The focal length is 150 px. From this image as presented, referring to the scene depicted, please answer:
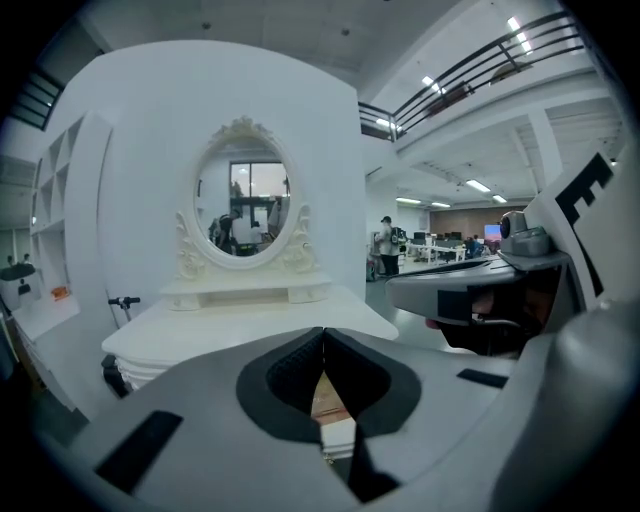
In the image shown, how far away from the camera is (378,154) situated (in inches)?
99.81

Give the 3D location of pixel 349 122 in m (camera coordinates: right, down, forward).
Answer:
(0.166, -0.828, 0.770)

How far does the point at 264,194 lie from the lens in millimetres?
715

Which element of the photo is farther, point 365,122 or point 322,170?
point 365,122

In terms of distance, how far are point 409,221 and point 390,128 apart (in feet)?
9.815

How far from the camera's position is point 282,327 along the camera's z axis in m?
0.527

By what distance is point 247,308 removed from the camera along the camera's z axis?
66.9 cm

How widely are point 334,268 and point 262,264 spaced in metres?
0.389

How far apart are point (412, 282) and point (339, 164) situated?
865mm

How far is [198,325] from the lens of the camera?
48.7 cm

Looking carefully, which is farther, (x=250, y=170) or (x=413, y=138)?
(x=413, y=138)

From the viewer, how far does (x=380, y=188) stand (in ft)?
12.589

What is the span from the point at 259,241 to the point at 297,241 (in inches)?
7.85

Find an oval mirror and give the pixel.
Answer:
[242,195]

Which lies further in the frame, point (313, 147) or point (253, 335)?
point (313, 147)

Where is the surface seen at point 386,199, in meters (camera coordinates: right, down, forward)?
(1.779, -1.516, 3.932)

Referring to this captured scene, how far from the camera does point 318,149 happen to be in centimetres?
73.3

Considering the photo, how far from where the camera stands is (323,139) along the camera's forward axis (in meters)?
0.734
